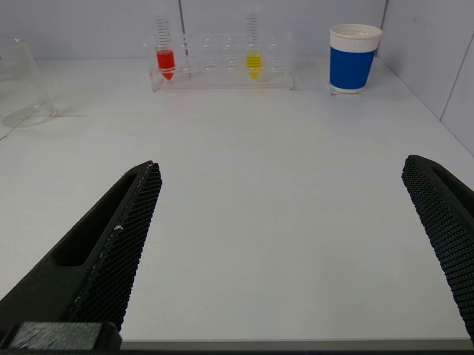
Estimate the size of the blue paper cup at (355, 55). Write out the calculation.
Physical span ≈ 11.1 cm
Endpoints: (355, 93), (356, 24)
Apparent span = sqrt((356 - 355)^2 + (93 - 24)^2) = 69 px
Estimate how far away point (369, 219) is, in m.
0.295
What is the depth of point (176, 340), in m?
0.209
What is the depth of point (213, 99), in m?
0.505
